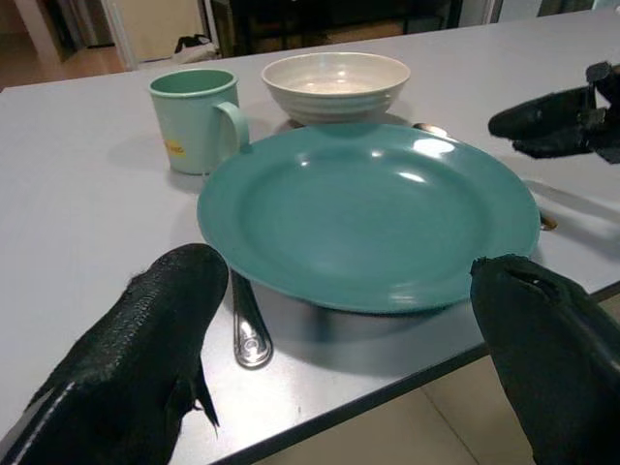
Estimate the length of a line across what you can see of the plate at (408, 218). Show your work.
Real size ≈ 22.1 cm
Edge pixels: (198, 218), (540, 218)
Size in the image = 540 − 198 = 342 px
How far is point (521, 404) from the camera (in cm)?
7.8
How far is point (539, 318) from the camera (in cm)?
7.3
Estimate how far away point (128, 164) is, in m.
0.40
